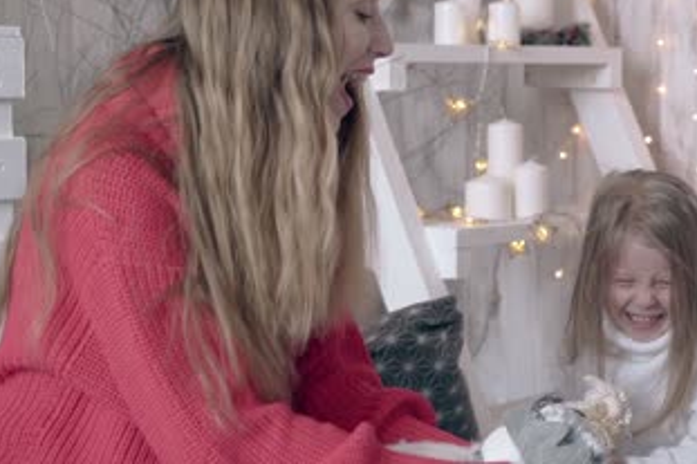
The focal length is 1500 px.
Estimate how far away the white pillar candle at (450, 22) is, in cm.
277.7
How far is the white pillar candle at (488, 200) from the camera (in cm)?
276.8
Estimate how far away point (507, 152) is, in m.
2.881
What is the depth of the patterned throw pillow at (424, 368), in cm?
229.7
